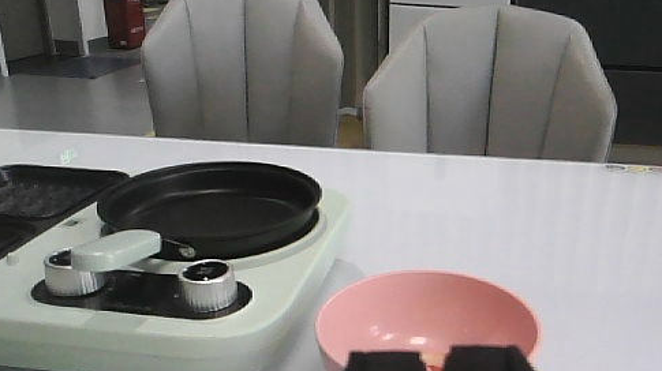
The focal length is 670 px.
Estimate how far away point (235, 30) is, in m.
1.759
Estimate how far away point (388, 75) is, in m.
1.280
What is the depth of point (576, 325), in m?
0.514
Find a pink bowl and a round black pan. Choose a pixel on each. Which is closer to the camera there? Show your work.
Pink bowl: pixel (425, 313), depth ≈ 44.1 cm
Round black pan: pixel (229, 210), depth ≈ 55.0 cm
Comparison: 44.1 < 55.0
Answer: pink bowl
